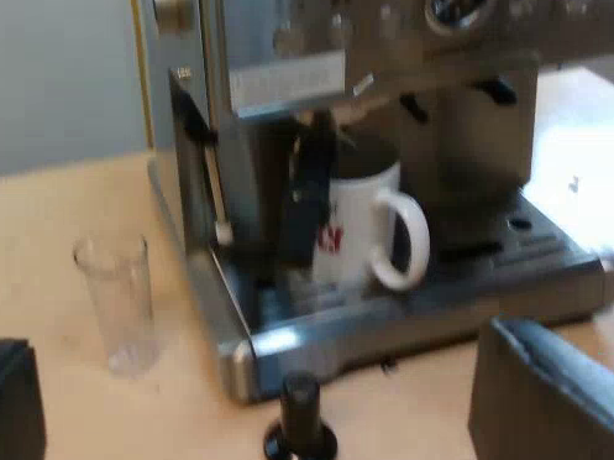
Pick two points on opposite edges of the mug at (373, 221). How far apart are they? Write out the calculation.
Actual size ≈ 10.3 cm
Opposite edges: (368, 280), (382, 141)
Size in pixels = √((382 - 368)² + (280 - 141)²) = 140 px
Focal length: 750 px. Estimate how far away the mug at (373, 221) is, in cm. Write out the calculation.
Distance from the camera = focal length × actual size / size in pixels = 750 × 10.3 / 140 = 55.2 cm
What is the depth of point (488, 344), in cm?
11.3
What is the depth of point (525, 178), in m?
0.670
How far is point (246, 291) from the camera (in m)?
0.562
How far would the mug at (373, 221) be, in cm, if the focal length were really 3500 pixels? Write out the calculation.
Distance from the camera = focal length × actual size / size in pixels = 3500 × 10.3 / 140 = 257.5 cm
